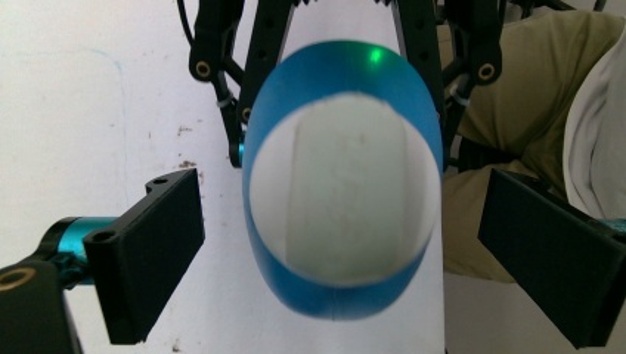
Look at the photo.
**Question:** Estimate the distance from the camera to the point at (520, 30).
**Answer:** The point at (520, 30) sits about 414 millimetres away.

**Question:** Would you say the point at (130, 177) is behind the point at (549, 279), depth-wise, from the camera's view?
**Answer:** Yes

**Question:** Camera distance of the point at (28, 84)?
**Answer:** About 314 millimetres from the camera.

**Question:** How far from the camera would you say the point at (502, 106) is?
**Answer:** It's about 425 millimetres away.

